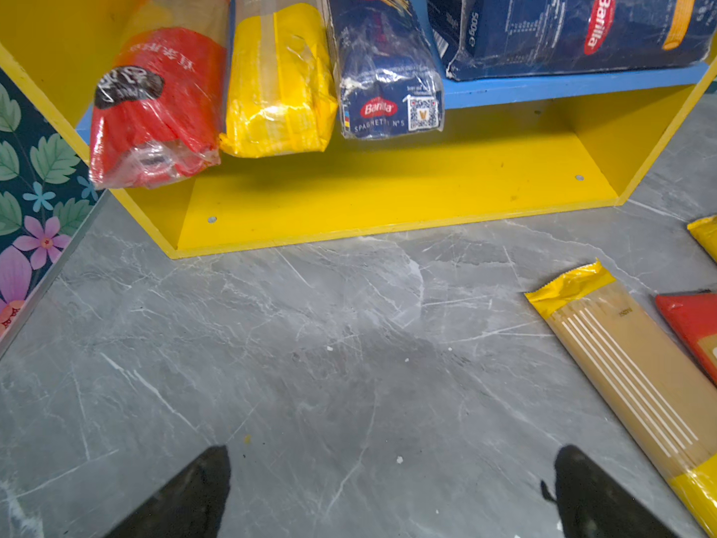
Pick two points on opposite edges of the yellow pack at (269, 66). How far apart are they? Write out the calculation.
True size ≈ 6.4 cm
Opposite edges: (231, 66), (330, 66)
Apparent size = 330 - 231 = 99 px
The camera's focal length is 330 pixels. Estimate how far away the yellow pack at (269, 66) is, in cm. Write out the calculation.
Distance from the camera = focal length * true size / apparent size = 330 * 6.4 / 99 = 21.3 cm
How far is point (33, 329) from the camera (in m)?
0.316
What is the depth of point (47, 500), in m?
0.242
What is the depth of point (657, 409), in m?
0.242
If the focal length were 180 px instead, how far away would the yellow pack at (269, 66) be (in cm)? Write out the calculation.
Distance from the camera = focal length * true size / apparent size = 180 * 6.4 / 99 = 11.6 cm
